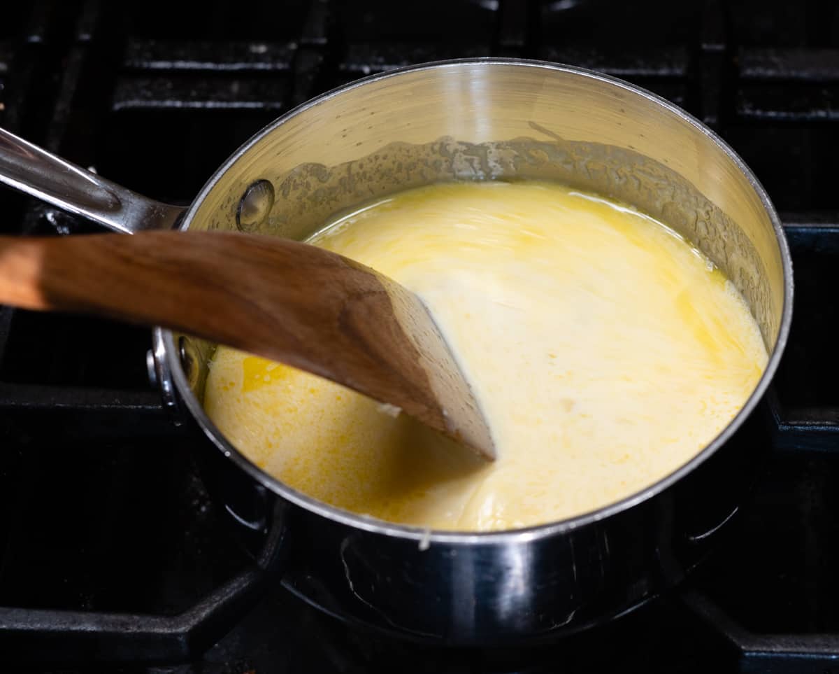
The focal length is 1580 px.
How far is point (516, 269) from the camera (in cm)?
44.3
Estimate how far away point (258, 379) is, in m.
0.421
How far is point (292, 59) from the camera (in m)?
0.471
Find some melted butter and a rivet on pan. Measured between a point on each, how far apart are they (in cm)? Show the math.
Melted butter: at (532, 359), depth ≈ 41.3 cm
Rivet on pan: at (254, 206), depth ≈ 43.1 cm
Gap in the image plane ≈ 8.5 cm
Depth gap = 43.1 - 41.3 = 1.8 cm
Distance = √(gap in the image plane² + depth gap²) = √(8.5² + 1.8²) = 8.7 cm
